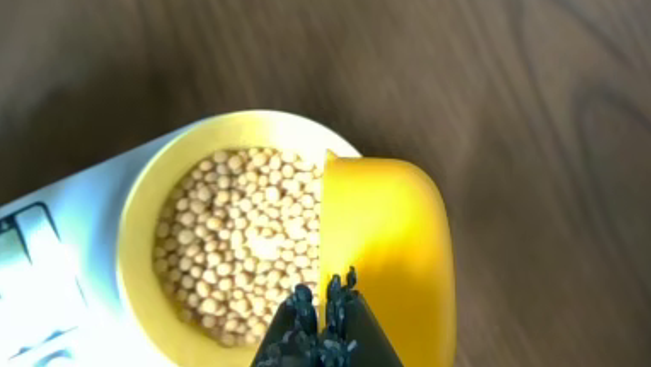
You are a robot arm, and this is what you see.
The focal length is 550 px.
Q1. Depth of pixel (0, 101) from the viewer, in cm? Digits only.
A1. 31.1

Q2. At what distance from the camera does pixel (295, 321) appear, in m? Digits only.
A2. 0.084

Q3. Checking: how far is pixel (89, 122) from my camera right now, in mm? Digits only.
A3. 317

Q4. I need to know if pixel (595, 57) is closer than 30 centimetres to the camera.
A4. Nope

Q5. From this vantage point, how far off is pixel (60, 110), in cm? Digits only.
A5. 31.6

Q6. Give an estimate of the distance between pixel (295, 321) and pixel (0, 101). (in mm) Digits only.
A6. 300

